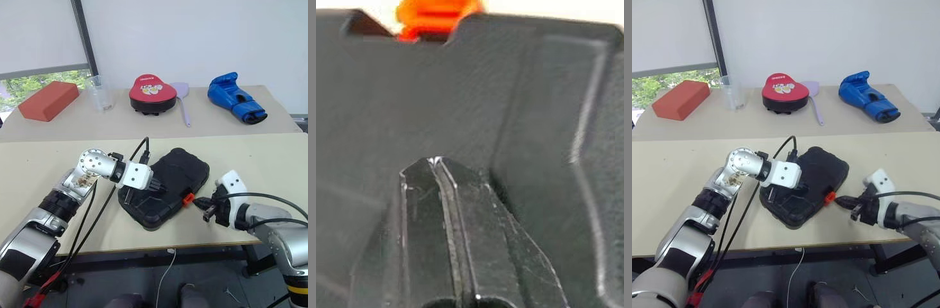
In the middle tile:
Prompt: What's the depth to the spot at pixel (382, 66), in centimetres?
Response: 12.2 cm

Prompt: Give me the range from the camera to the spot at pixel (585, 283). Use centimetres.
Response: 8.7 cm

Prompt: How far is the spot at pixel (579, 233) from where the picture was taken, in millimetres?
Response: 91 mm

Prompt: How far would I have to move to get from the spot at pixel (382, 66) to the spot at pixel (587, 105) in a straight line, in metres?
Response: 0.055 m

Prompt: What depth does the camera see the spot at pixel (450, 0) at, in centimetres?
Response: 13.6 cm

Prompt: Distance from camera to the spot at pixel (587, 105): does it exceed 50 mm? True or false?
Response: true

